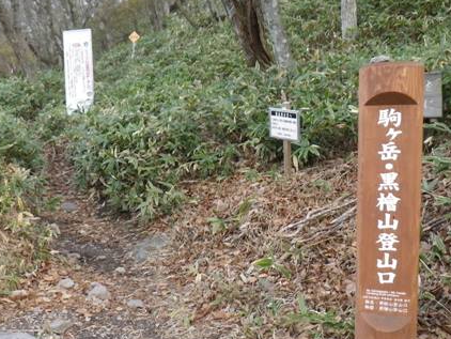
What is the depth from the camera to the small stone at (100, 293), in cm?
412.1
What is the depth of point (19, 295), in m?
3.890
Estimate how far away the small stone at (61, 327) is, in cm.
357.3
